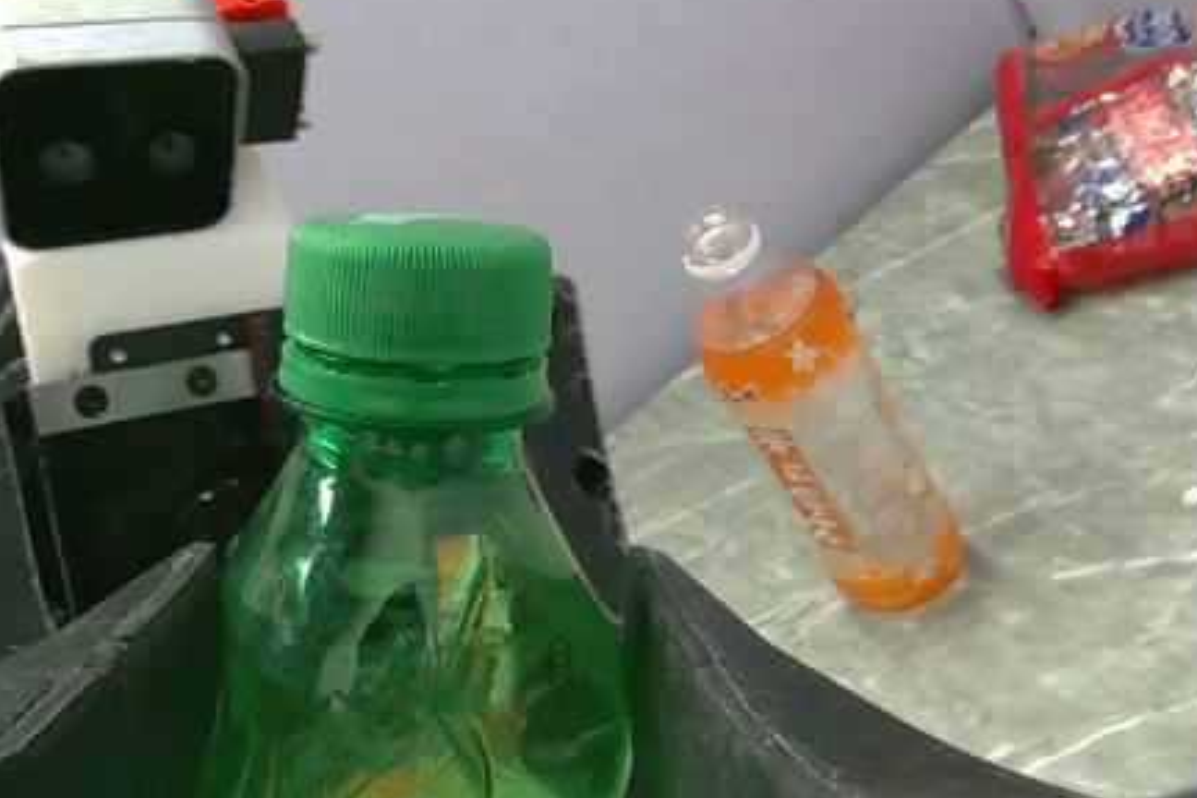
If a depth image from this camera shows near things brighter, would the white cap @ <724, 239> appear darker than the bottle @ <411, 793>?
Yes.
If the bottle @ <411, 793> were pushed toward the left edge of the photo, would it get horizontally farther from the white cap @ <724, 239>?
Yes.
If someone named the wrong side of the bottle @ <411, 793> for the white cap @ <724, 239> from the camera's view, which side would the error say: left or right?
Left.
For an observer way out past the bottle @ <411, 793> and the white cap @ <724, 239>, facing the camera, which would be the background object, the white cap @ <724, 239> or the bottle @ <411, 793>?
The bottle.
